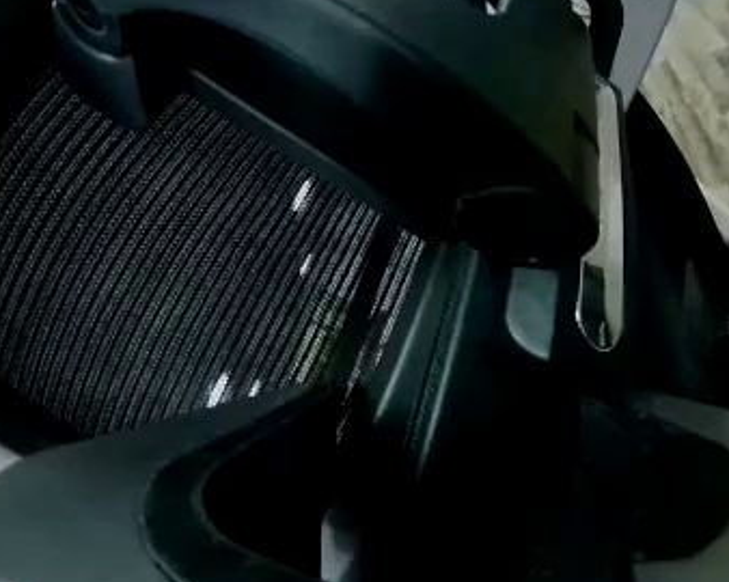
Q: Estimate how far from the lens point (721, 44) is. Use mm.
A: 736 millimetres
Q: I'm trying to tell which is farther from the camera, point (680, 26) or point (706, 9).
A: point (680, 26)
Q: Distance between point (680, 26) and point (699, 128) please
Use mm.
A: 974 millimetres
